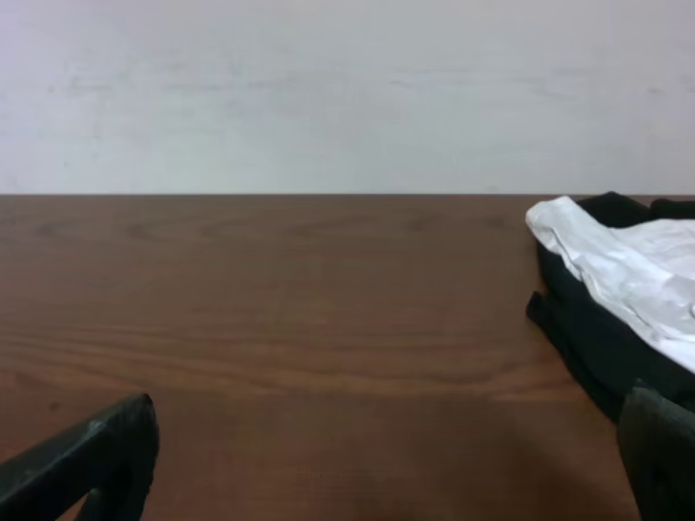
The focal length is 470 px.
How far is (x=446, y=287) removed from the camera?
0.42 meters

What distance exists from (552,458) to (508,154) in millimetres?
393

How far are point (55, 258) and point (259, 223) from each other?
0.21 meters

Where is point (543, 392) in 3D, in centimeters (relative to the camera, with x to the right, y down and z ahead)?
(13.4, 9.0, 31.0)

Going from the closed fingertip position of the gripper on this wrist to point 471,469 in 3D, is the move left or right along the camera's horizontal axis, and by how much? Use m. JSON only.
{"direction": "right", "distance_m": 0.064}

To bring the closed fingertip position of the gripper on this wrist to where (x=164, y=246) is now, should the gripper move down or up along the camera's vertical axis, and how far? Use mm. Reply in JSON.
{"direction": "up", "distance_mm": 50}

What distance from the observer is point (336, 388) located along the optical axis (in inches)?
12.93

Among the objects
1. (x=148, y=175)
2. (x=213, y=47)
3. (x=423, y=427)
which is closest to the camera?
(x=423, y=427)

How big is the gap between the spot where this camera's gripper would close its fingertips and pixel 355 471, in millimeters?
198

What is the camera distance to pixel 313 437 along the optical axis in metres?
0.29

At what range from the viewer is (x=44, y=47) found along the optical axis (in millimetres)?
580

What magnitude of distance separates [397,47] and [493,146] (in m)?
0.16

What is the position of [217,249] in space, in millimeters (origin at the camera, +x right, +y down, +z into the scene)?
(-137, -12, 513)

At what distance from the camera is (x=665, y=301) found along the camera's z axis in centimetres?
35.3

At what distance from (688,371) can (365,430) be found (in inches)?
8.02

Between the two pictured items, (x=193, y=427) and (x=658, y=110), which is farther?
(x=658, y=110)

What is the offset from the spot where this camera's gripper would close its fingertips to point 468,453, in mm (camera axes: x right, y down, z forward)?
(65, 81, 180)

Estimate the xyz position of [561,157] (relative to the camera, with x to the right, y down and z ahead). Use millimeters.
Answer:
(262, -127, 555)

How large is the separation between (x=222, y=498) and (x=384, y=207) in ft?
1.28

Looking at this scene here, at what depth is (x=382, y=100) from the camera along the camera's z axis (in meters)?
0.55

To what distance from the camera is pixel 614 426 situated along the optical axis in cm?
28.2

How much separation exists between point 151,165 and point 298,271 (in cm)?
30.5

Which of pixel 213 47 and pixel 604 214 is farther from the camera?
pixel 213 47

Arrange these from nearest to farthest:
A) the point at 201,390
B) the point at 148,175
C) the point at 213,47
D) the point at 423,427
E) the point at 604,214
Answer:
1. the point at 423,427
2. the point at 201,390
3. the point at 604,214
4. the point at 213,47
5. the point at 148,175

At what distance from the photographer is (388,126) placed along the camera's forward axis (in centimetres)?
56.7

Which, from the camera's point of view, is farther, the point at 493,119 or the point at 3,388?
the point at 493,119

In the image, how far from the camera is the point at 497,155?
0.57 meters
